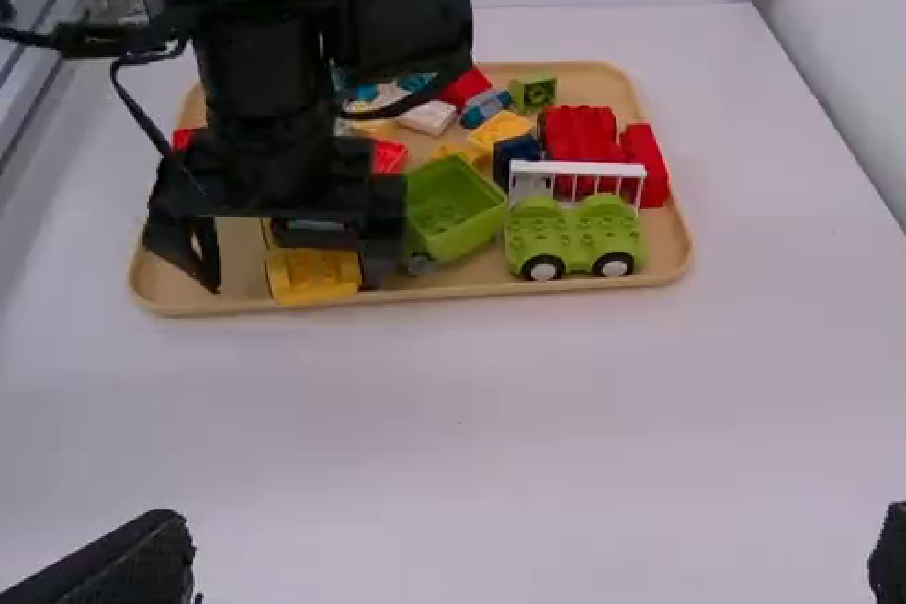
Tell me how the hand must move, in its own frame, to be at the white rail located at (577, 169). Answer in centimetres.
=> Right 2.9 centimeters / down 7.7 centimeters / forward 42.3 centimeters.
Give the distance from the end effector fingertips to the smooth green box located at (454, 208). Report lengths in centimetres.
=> 41.7 centimeters.
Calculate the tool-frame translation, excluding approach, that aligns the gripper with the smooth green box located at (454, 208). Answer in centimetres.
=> Left 5.7 centimeters / down 9.8 centimeters.
